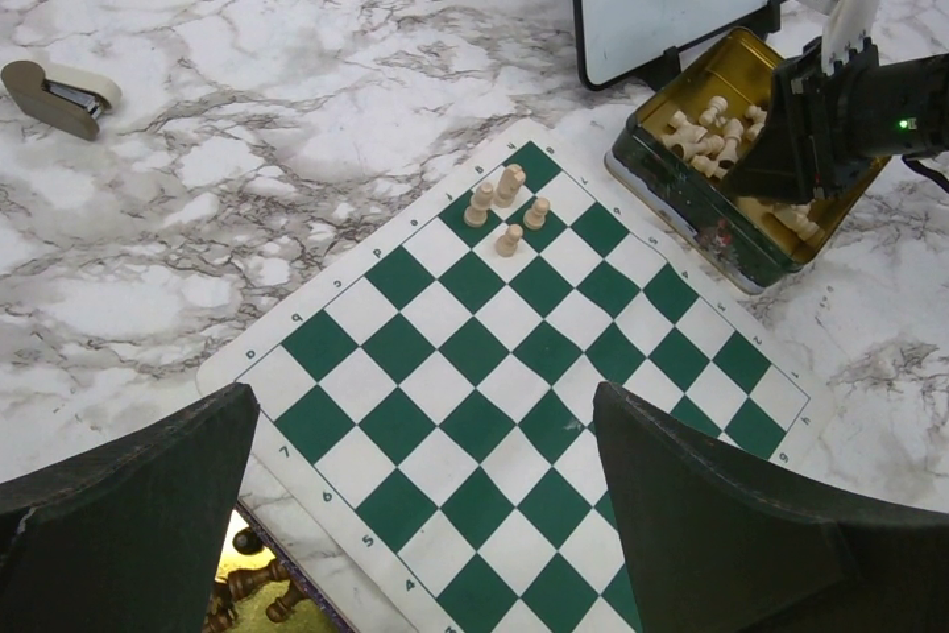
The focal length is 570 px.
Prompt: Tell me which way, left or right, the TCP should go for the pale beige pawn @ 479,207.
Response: right

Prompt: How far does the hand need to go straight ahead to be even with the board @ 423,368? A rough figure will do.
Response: 6 inches

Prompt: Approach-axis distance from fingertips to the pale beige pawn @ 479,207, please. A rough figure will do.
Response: 10 inches

